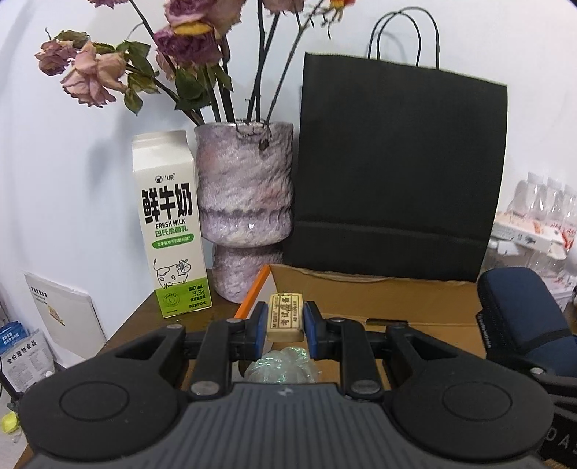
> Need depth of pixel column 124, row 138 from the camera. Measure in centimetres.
In camera coordinates, pixel column 124, row 138 has a depth of 43.2 centimetres.
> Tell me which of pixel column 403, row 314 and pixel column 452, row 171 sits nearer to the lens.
Of pixel column 403, row 314 and pixel column 452, row 171, nearest the camera position is pixel column 452, row 171.
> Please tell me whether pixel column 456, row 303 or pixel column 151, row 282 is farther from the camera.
When pixel column 456, row 303 and pixel column 151, row 282 are compared by camera distance, the farther is pixel column 151, row 282.
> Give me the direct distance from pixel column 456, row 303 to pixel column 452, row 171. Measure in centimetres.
Measured in 3D, the distance from pixel column 456, row 303 to pixel column 452, row 171 is 17.2 centimetres.
